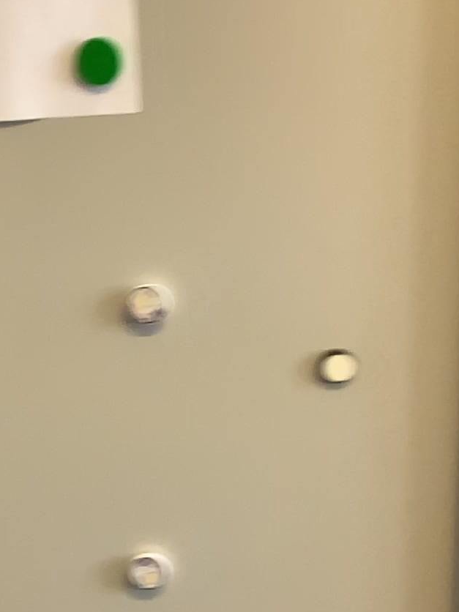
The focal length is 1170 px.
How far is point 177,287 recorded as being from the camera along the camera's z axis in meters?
0.84

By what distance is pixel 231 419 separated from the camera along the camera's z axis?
0.87 meters

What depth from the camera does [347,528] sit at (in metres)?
0.90

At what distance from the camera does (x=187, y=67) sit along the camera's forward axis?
793 mm

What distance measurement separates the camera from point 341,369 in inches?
33.8

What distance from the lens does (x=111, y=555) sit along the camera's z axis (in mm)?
891

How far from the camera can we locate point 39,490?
87 centimetres

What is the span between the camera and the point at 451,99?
2.64 ft

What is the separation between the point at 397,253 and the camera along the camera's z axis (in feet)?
2.74
